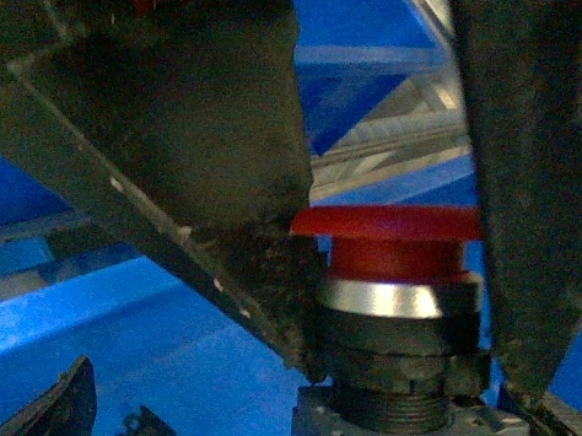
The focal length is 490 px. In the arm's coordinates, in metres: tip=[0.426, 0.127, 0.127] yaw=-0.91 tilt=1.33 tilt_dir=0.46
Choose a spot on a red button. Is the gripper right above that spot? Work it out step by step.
Red button: at (389, 242)
Spot straight below the gripper: (293, 389)
Gap right in the picture: about -0.017 m (as if seen from straight overhead; perspective puts the point's pixel right of the landing spot)
Gap up in the picture: about 0.001 m
Picture right, in the arm's axes = (cos(yaw), sin(yaw)) = (cos(-0.91), sin(-0.91)) = (0.614, -0.790)
Picture up, in the arm's axes = (-sin(yaw), cos(yaw)) = (0.790, 0.614)
Move = gap right * picture right + gap up * picture up = -0.017 * (0.614, -0.790) + 0.001 * (0.790, 0.614) = (-0.010, 0.014) m
New position = tip + move = (0.426, 0.127) + (-0.010, 0.014) = (0.416, 0.141) m
Length of the move = sqrt((-0.010)^2 + 0.014^2) = 0.017 m
Lined up (within 0.02 m)? 0.017 < 0.02, so yes
